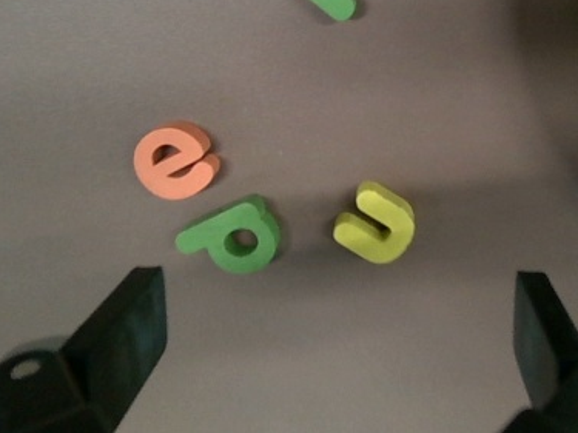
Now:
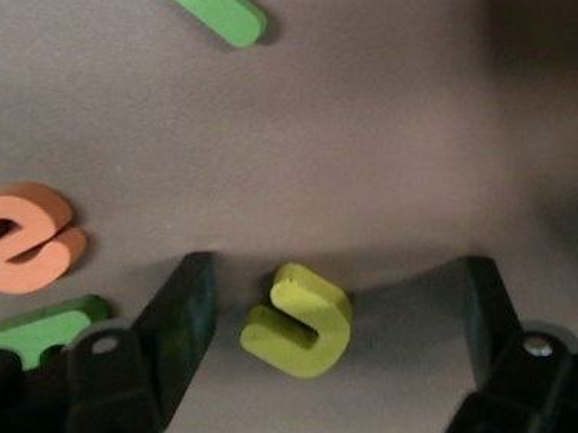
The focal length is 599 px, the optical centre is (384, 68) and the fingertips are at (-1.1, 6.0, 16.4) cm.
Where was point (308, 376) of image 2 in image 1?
[383, 262]
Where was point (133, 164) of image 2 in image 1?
[255, 107]
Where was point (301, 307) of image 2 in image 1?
[378, 210]
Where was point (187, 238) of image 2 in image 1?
[294, 161]
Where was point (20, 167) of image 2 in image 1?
[175, 109]
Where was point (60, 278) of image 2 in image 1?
[205, 188]
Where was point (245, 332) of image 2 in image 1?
[337, 229]
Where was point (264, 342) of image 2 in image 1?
[351, 237]
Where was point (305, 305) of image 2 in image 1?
[381, 209]
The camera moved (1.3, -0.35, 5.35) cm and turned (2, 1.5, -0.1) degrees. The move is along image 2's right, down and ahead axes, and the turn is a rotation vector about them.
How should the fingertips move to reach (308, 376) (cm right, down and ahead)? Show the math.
Match in image 1: (383, 262)
Lens distortion: small
With the camera's turn undone = (383, 262) rotated by (-2, -1.5, 0.1) degrees = (367, 285)
Parallax in y = 285 - 376 = -91 px
Pixels from centre = 285 - 68 = 217 px
Depth = (focal length * move down - pixels from centre * move ahead) / parallax = (599 * (-0.35) - 217 * 5.35) / (-91) = (-209.65 - 1160.95) / (-91) = -1370.6 / (-91) = 15.1 cm
Right of the camera = (x - centre x) * depth / focal length = (308 - 384) * 15.1 / 599 = -1.9 cm
Down from the camera = (y - centre y) * depth / focal length = (376 - 68) * 15.1 / 599 = 7.8 cm
From the fingertips = (right, down, depth) - fingertips = (-1.9, 7.8, 15.1) - (-1.1, 6.0, 16.4) = (-0.8, 1.8, -1.3) cm
Would the fingertips close on that exact spot? maybe
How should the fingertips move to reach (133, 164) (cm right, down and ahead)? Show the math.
Match in image 1: (255, 107)
Lens distortion: small
With the camera's turn undone = (255, 107) rotated by (-2, -1.5, 0.1) degrees = (238, 128)
Parallax in x = 238 - 133 = 105 px
Pixels from centre = 238 - 384 = -146 px
Depth = (focal length * move right - pixels from centre * move ahead) / parallax = (599 * 1.3 - (-146) * 5.35) / 105 = (778.7 - (-781.1)) / 105 = 1559.8 / 105 = 14.9 cm
Right of the camera = (x - centre x) * depth / focal length = (133 - 384) * 14.9 / 599 = -6.2 cm
Down from the camera = (y - centre y) * depth / focal length = (164 - 68) * 14.9 / 599 = 2.4 cm
From the fingertips = (right, down, depth) - fingertips = (-6.2, 2.4, 14.9) - (-1.1, 6.0, 16.4) = (-5.1, -3.6, -1.5) cm
Would the fingertips close on that exact spot? no
